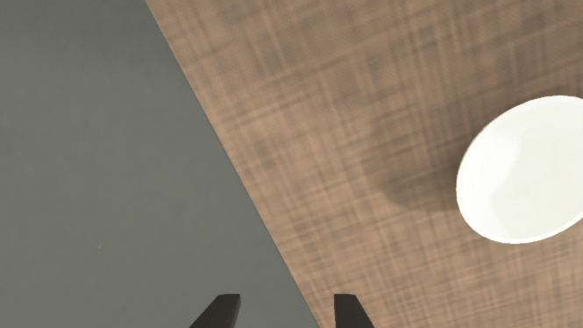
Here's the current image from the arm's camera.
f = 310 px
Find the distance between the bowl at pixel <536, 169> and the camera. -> That's 0.187 m.
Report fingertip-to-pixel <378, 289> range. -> The gap is 0.136 m.
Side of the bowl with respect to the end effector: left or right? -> Right!
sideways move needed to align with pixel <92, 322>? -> From here, 0.165 m to the left.
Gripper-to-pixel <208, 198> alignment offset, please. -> Move 0.059 m to the left and 0.000 m up to align with pixel <208, 198>.
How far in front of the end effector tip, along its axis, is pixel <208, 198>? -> About 0.096 m.
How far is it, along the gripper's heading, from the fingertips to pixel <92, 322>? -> Estimated 0.100 m.
